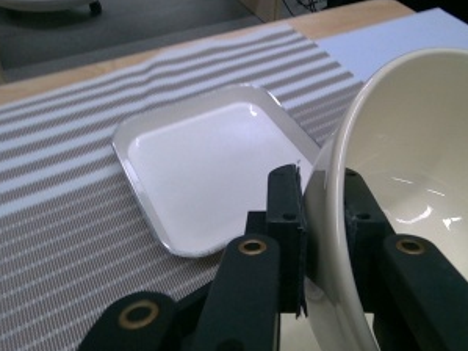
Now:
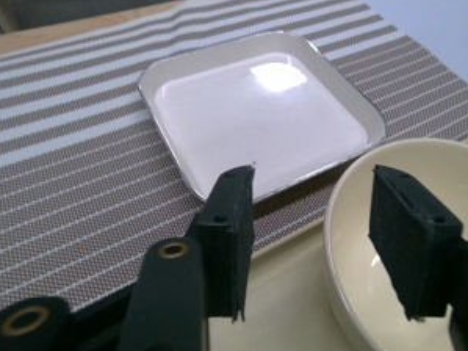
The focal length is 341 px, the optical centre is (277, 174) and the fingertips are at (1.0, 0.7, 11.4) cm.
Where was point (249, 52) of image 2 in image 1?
[216, 103]
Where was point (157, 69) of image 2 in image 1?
[130, 124]
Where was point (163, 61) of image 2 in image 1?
[135, 117]
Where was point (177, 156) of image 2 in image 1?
[147, 207]
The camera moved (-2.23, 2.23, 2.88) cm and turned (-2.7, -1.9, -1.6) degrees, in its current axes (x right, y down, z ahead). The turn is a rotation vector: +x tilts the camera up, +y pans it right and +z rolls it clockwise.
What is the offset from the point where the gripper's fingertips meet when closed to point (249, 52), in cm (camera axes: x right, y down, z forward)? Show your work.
Match in image 1: (216, 103)
Lens distortion: small
With the camera's turn undone = (216, 103) rotated by (2.7, 1.9, 1.6) degrees = (229, 85)
Shift in y = 85 - 52 = 33 px
Pixels from centre = 85 - 174 = -89 px
Depth = (focal length × move down - pixels from centre × move ahead) / shift = (341 × 2.23 - (-89) × 2.88) / 33 = (760.43 - (-256.32)) / 33 = 1016.75 / 33 = 30.8 cm
Right of the camera = (x - centre x) × depth / focal length = (249 - 277) × 30.8 / 341 = -2.5 cm
Down from the camera = (y - centre y) × depth / focal length = (52 - 174) × 30.8 / 341 = -11.0 cm
From the fingertips = (right, down, depth) - fingertips = (-2.5, -11.0, 30.8) - (1.0, 0.7, 11.4) = (-3.5, -11.7, 19.4) cm
Between the fingers? no
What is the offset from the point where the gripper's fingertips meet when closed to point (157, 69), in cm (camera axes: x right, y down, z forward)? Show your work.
Match in image 1: (130, 124)
Lens distortion: small
With the camera's turn undone = (130, 124) rotated by (2.7, 1.9, 1.6) degrees = (144, 104)
Shift in y = 104 - 69 = 35 px
Pixels from centre = 104 - 174 = -70 px
Depth = (focal length × move down - pixels from centre × move ahead) / shift = (341 × 2.23 - (-70) × 2.88) / 35 = (760.43 - (-201.6)) / 35 = 962.03 / 35 = 27.5 cm
Right of the camera = (x - centre x) × depth / focal length = (157 - 277) × 27.5 / 341 = -9.7 cm
Down from the camera = (y - centre y) × depth / focal length = (69 - 174) × 27.5 / 341 = -8.5 cm
From the fingertips = (right, down, depth) - fingertips = (-9.7, -8.5, 27.5) - (1.0, 0.7, 11.4) = (-10.7, -9.2, 16.1) cm
Between the fingers? no
